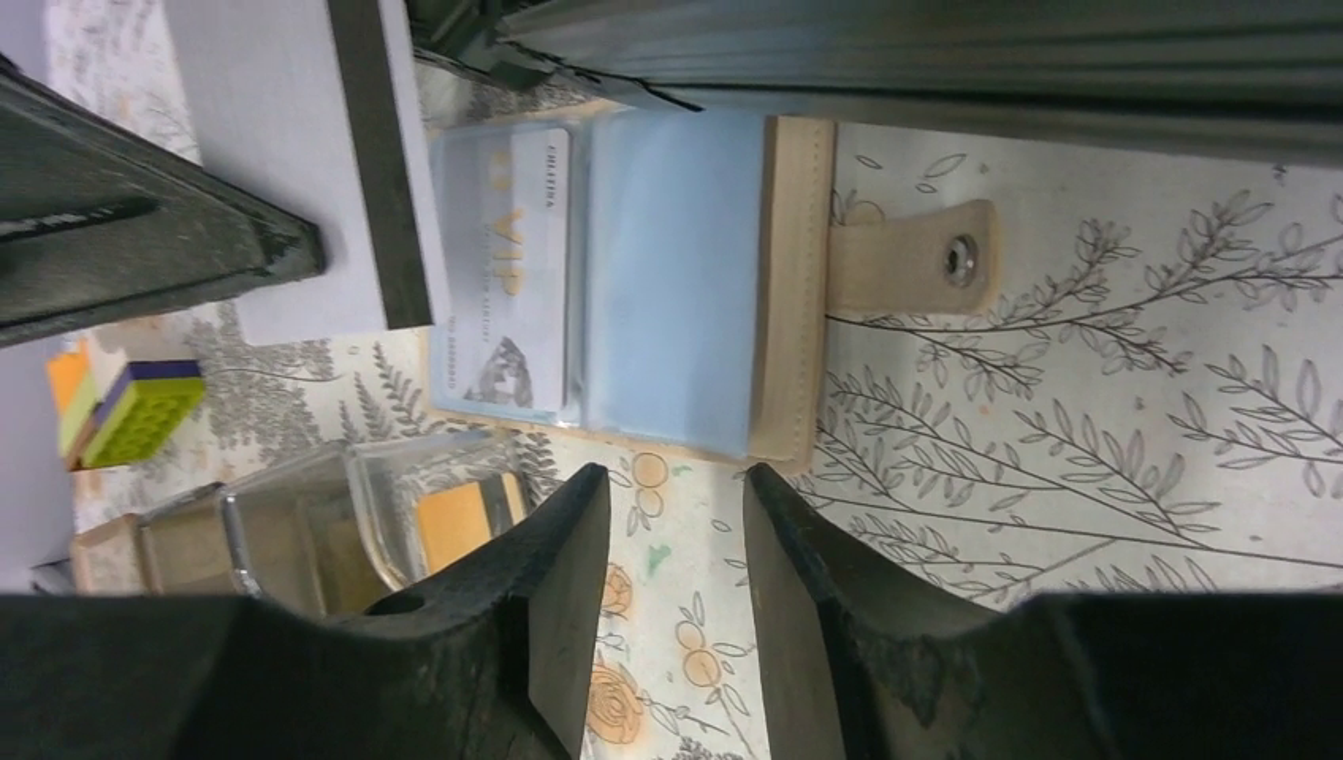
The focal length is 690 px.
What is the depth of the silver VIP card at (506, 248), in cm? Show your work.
Actual size ≈ 9.2 cm
Edges: (505, 415), (507, 125)
Size in the image = √((507 - 505)² + (415 - 125)²) = 290 px
Distance = focal length × actual size / size in the image = 690 × 9.2 / 290 = 21.9 cm
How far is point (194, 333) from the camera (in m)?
0.38
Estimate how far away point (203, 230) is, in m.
0.17
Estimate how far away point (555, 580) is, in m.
0.08
